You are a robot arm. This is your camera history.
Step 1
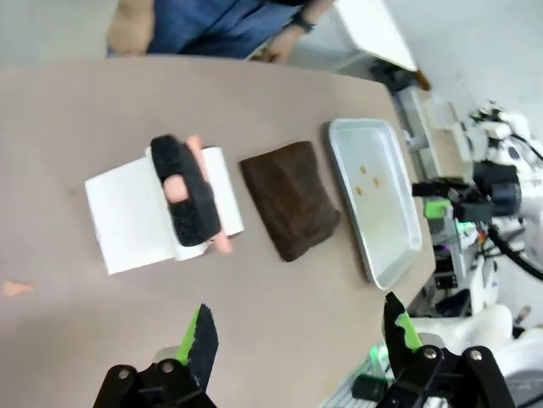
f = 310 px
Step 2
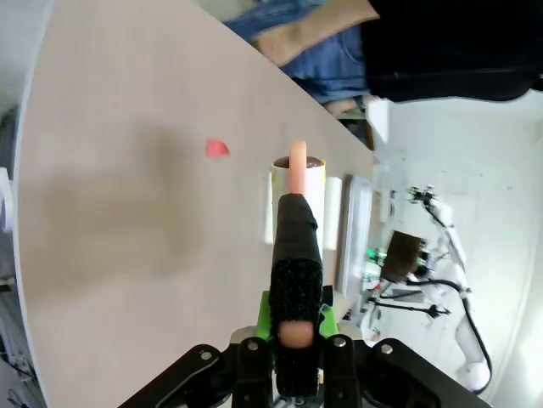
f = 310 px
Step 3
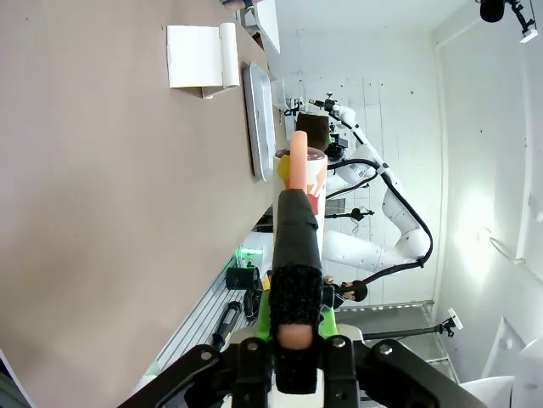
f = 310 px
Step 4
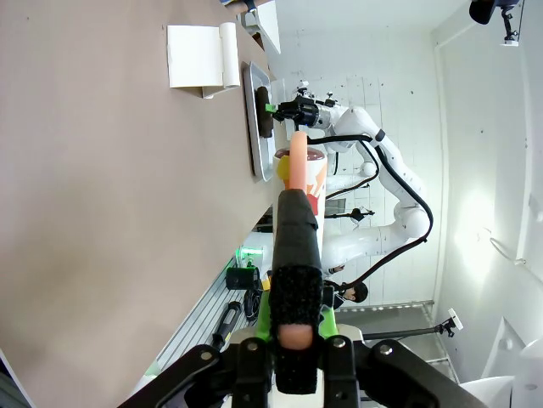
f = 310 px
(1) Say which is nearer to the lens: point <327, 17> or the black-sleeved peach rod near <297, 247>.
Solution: That would be the black-sleeved peach rod near <297, 247>.
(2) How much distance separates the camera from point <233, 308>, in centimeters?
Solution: 100.9 cm, roughly.
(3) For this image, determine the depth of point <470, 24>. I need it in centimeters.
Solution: The depth is 225.8 cm.
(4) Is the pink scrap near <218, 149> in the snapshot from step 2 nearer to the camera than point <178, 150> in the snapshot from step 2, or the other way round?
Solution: point <178, 150> in the snapshot from step 2
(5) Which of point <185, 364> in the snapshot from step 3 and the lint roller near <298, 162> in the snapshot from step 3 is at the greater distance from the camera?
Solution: The lint roller near <298, 162> in the snapshot from step 3.
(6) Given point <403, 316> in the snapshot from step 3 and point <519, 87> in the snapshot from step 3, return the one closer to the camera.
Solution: Point <519, 87> in the snapshot from step 3 is nearer the lens.
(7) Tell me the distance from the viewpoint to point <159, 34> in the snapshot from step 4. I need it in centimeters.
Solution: It's roughly 37.1 cm from the lens.
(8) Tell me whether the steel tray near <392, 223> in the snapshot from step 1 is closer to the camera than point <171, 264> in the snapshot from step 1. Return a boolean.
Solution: false
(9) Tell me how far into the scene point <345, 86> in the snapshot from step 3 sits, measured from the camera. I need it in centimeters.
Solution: Somewhere near 382.3 cm.
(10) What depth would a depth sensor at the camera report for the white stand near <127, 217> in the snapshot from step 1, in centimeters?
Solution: 28.3 cm, roughly.
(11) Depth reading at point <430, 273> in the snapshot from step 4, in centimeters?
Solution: It's roughly 406.3 cm from the lens.
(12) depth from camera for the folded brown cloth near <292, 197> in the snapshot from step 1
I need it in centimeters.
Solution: Roughly 48.2 cm.
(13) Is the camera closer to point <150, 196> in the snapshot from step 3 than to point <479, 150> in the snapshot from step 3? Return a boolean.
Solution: true
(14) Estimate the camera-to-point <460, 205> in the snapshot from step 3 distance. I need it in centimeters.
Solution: Roughly 324.1 cm.
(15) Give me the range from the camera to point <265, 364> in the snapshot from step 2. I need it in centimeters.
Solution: Point <265, 364> in the snapshot from step 2 sits about 8.7 cm away.
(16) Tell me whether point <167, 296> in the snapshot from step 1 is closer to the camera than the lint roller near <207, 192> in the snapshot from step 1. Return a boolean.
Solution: false
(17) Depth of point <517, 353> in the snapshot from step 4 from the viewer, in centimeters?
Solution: Around 178.9 cm.
